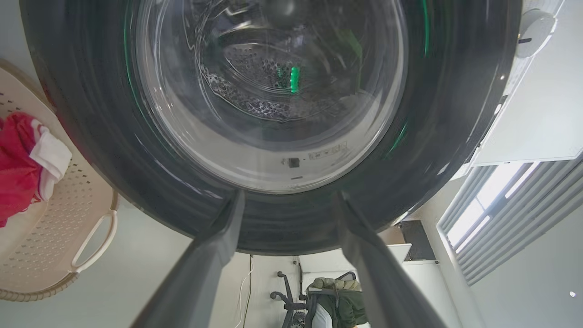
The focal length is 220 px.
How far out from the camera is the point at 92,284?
0.47 meters

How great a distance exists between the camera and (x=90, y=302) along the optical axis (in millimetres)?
457
